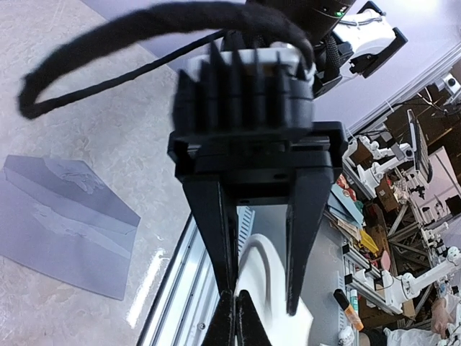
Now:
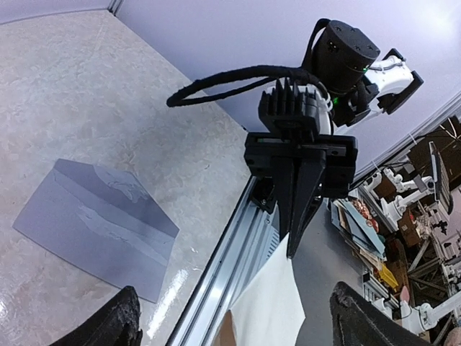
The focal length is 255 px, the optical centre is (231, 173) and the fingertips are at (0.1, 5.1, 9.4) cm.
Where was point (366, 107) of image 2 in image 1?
[338, 73]
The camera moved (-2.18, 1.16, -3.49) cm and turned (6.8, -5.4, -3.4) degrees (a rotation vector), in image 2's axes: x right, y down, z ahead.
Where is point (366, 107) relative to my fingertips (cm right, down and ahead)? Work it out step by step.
In image 1: (338, 73)
Lens distortion: too large to triangulate
Estimated depth ≈ 26.0 cm
Right of the camera ≈ 15.7 cm
Down from the camera ≈ -7.6 cm
From the fingertips = (right, down, depth) − fingertips = (15.7, -7.6, 26.0) − (0.1, 5.1, 9.4) = (15.6, -12.7, 16.6) cm
Would closing now pinch that exact spot? no
